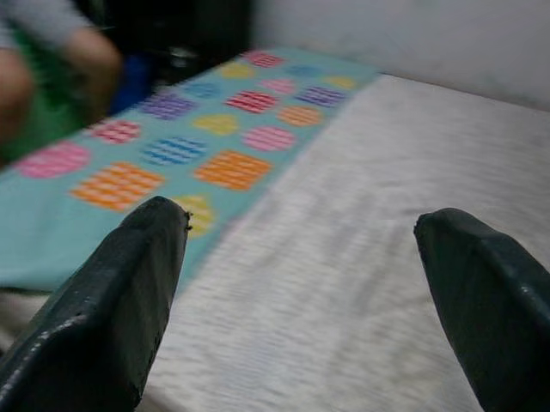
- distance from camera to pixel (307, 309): 496 millimeters
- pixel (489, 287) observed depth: 69 millimeters
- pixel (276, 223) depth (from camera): 635 millimeters
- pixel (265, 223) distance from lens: 634 millimeters
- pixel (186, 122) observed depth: 926 millimeters
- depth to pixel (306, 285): 530 millimeters
